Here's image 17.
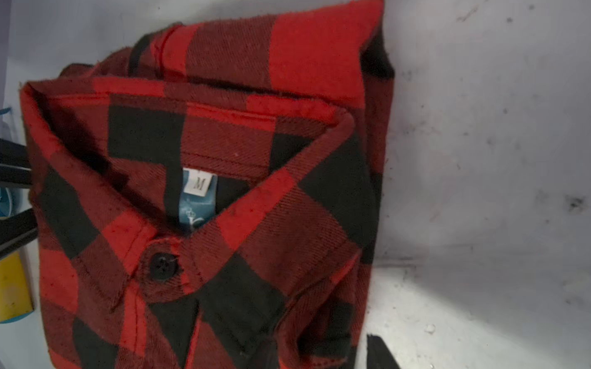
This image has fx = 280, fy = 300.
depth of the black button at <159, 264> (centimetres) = 13.9
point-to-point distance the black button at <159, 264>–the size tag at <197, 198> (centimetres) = 3.4
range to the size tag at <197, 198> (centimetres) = 14.2
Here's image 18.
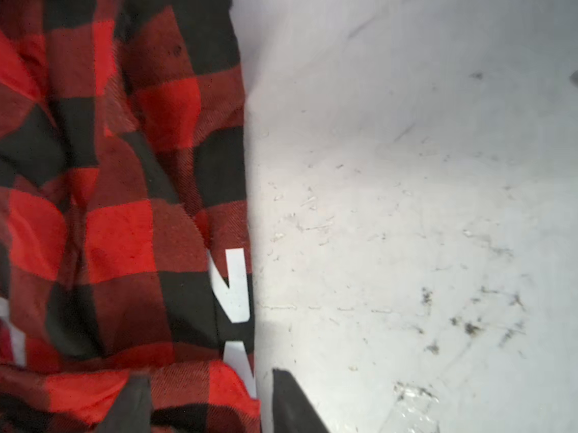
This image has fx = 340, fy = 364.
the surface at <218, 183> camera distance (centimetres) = 17.7
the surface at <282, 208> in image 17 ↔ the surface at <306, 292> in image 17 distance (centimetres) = 3.4
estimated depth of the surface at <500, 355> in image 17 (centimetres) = 10.6
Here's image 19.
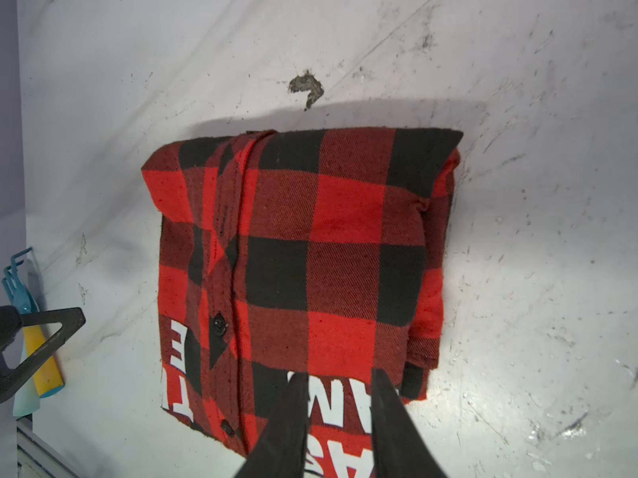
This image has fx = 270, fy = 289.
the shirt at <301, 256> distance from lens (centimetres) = 16.3
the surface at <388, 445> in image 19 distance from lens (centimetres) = 6.3
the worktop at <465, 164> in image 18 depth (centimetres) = 18.1
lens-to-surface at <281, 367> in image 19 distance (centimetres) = 17.3
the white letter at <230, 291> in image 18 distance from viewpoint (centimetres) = 17.9
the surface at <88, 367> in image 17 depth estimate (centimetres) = 17.8
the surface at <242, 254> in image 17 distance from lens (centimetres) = 10.9
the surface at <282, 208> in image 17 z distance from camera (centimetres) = 10.4
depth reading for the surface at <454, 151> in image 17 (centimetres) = 11.4
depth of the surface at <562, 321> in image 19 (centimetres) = 13.9
